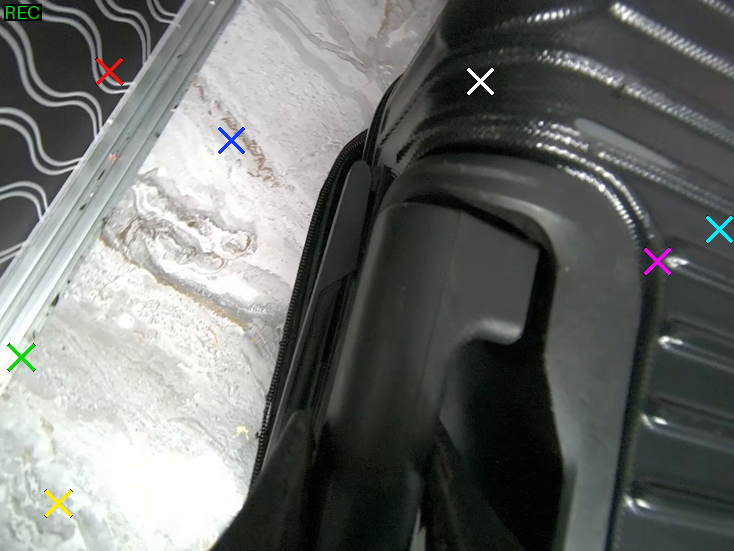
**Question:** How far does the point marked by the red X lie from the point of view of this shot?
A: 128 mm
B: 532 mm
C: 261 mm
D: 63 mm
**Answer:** C: 261 mm

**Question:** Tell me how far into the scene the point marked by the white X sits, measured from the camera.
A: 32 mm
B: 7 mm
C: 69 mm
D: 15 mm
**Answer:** C: 69 mm

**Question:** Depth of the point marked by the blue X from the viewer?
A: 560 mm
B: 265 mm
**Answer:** B: 265 mm

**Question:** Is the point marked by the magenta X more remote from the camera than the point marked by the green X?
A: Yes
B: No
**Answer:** B: No

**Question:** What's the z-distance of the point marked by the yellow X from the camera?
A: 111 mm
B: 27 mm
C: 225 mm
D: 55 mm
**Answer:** C: 225 mm

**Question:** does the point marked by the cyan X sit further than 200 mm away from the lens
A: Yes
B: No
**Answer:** B: No

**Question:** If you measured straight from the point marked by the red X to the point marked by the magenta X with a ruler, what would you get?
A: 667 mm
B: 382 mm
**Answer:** B: 382 mm

